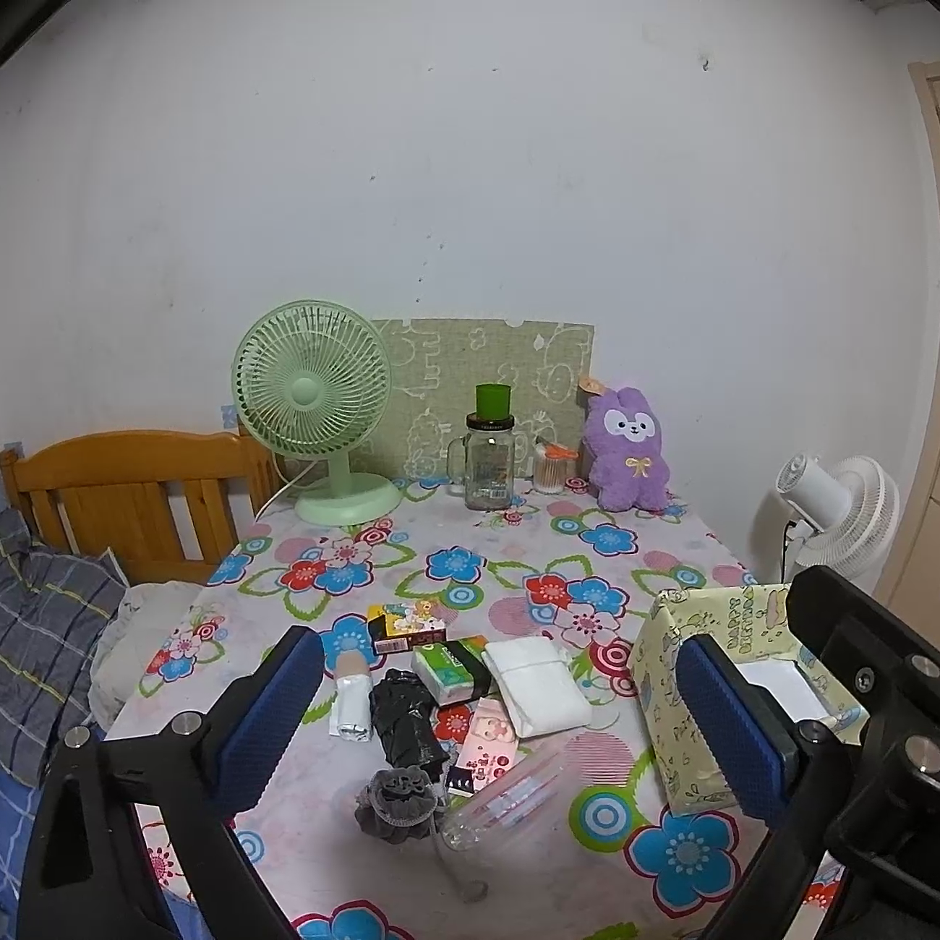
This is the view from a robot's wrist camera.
Suppose someone mistakenly exchanged the positions of the white floor fan at x=834, y=507 and the purple plush rabbit. Would the white floor fan at x=834, y=507 end up on the right or left of the purple plush rabbit from this camera's view? Format: JSON -> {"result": "left"}
From the viewpoint of someone looking back toward the camera, is the grey scrunchie left of the white floor fan at x=834, y=507? Format: JSON -> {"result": "no"}
Would an on-camera flash light the green fan at x=320, y=406 more strongly than the white soft pack at x=541, y=684? Format: JSON -> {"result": "no"}
Should the photographer's focus distance for the white floor fan at x=834, y=507 be set nearer or farther compared with that for the pink pouch? Format: JSON -> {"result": "farther"}
To photograph it on a seamless paper sweep, which of the white soft pack at x=541, y=684 or the purple plush rabbit would need the shorter sheet? Format: JSON -> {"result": "the white soft pack"}
Suppose someone stood far beyond both objects, looking straight back toward the camera. Which would be farther from them, the white soft pack at x=541, y=684 or the grey scrunchie? Format: JSON -> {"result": "the grey scrunchie"}
